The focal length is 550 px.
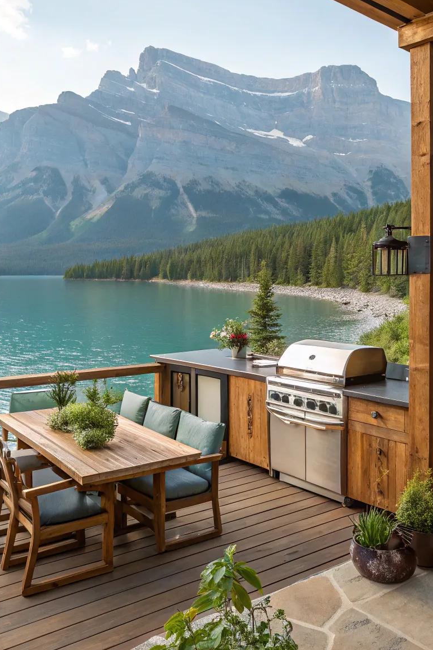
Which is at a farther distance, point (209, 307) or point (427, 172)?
point (209, 307)

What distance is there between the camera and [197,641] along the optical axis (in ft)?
4.75

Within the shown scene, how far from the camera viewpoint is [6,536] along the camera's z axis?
346 centimetres

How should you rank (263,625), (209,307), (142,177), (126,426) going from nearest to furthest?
(263,625)
(126,426)
(209,307)
(142,177)

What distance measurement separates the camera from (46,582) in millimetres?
2942

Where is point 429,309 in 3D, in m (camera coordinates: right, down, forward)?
(1.19, -0.09, 3.13)

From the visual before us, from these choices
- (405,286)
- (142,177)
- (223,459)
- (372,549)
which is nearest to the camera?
(372,549)

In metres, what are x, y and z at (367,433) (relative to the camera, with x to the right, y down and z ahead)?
(1.02, 0.73, 3.84)

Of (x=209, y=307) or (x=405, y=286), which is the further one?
(x=209, y=307)

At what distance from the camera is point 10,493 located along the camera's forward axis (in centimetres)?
312

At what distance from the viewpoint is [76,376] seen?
4111 mm

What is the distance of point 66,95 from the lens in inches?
2681

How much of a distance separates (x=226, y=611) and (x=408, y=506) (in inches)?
74.9

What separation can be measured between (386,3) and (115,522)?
11.2 feet

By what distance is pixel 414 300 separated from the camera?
3196 millimetres

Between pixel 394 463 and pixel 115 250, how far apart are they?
4202 centimetres

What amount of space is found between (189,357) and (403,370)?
2098 millimetres

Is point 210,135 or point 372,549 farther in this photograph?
point 210,135

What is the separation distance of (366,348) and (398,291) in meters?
9.01

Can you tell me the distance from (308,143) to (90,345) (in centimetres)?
3413

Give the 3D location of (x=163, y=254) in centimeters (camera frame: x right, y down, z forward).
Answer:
(-346, -465, 3596)

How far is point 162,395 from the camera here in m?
5.65

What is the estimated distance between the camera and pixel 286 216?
155ft
